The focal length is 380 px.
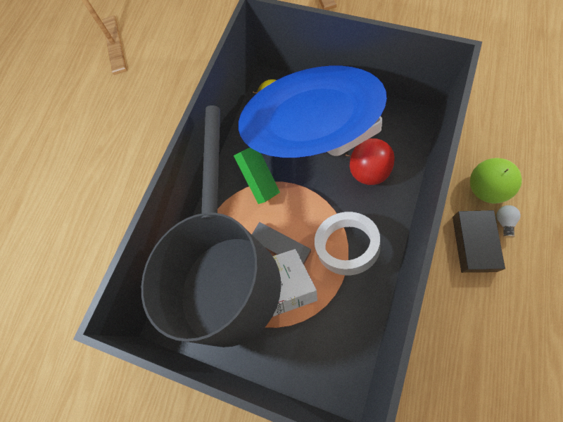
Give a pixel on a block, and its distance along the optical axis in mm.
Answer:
[478,242], 622 mm

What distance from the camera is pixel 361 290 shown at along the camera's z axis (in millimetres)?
638

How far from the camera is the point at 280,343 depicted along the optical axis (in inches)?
24.40

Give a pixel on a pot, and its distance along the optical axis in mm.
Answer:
(210, 270), 593 mm

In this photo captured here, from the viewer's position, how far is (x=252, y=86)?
2.598ft

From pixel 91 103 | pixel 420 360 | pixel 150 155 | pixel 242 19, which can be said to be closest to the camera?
pixel 420 360

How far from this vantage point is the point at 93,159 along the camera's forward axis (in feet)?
2.513

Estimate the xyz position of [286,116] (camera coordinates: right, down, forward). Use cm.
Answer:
(0.8, -16.3, 65.3)

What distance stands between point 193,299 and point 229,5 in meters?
0.675

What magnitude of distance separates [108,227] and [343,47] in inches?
21.43

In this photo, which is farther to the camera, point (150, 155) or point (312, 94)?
point (150, 155)

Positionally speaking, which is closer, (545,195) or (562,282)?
(562,282)

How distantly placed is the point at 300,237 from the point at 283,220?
0.045 metres

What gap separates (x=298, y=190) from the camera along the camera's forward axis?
69.0 cm

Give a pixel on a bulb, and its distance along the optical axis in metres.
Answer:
(508, 219), 0.632 metres

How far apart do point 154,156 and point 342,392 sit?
55.0 centimetres

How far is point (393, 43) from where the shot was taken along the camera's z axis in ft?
2.082

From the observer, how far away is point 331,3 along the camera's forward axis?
2.749ft

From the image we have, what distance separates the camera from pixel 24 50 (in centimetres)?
87.7

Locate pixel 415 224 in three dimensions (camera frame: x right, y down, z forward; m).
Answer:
(0.219, 0.022, 0.622)
